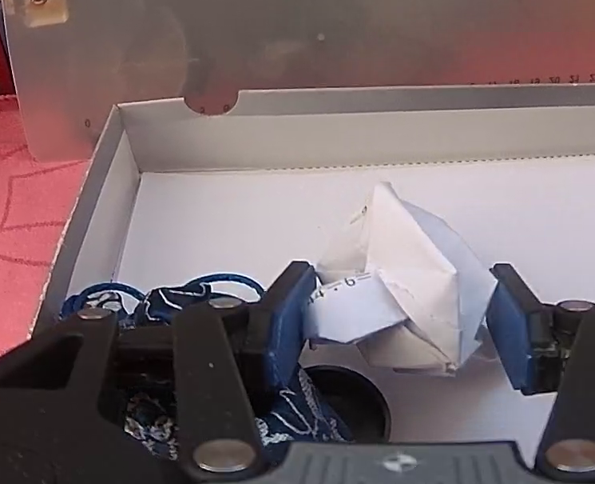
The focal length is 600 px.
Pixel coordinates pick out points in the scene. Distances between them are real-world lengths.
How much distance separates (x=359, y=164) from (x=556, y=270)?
3.27 inches

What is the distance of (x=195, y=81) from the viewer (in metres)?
0.24

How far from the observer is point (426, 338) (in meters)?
0.13

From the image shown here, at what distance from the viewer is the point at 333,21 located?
0.760ft

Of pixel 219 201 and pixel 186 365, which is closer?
pixel 186 365

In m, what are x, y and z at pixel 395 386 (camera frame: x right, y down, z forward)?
(0.027, 0.042, 0.166)

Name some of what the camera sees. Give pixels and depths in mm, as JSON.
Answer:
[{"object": "shallow white box", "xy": [100, 195], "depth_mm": 193}, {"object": "crumpled white paper", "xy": [411, 282], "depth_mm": 134}]

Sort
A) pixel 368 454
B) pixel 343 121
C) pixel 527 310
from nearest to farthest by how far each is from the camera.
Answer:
pixel 368 454 < pixel 527 310 < pixel 343 121

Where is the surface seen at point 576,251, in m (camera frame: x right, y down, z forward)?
(0.094, 0.005, 0.189)

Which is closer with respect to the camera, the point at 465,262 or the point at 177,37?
the point at 465,262

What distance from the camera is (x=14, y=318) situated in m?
0.19

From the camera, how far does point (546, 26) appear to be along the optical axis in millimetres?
233

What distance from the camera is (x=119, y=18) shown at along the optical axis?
222 mm

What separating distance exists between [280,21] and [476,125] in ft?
0.29

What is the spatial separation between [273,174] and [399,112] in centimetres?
5.3

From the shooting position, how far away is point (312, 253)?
0.656 ft

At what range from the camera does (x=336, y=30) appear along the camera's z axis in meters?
0.23

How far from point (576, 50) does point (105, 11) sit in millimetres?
206
